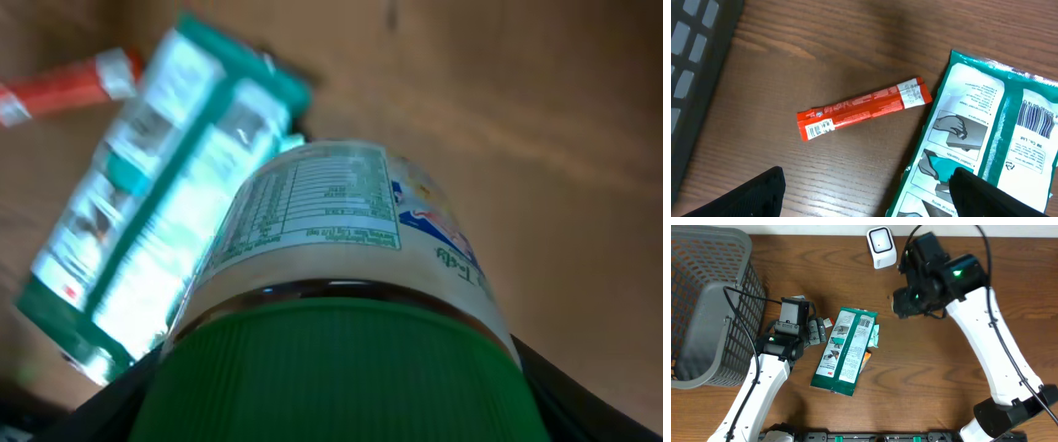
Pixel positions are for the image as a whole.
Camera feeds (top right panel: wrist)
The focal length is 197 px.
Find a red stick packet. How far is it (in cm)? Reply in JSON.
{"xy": [864, 108], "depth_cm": 22.5}
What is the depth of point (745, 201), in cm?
6.8
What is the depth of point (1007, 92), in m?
0.214
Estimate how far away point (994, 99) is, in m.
0.211
